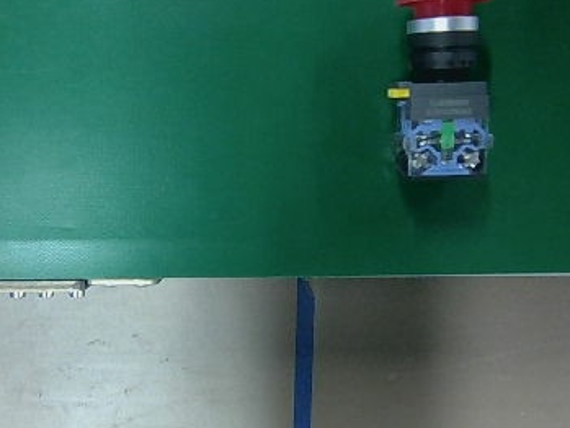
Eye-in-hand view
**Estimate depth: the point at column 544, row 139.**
Roughly 35.8 cm

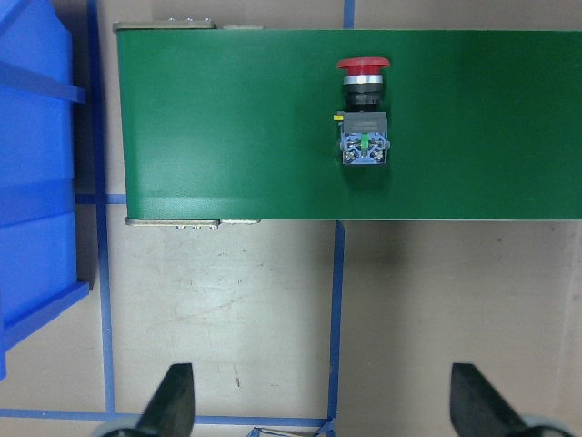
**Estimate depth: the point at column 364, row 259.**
Roughly 43.0 cm

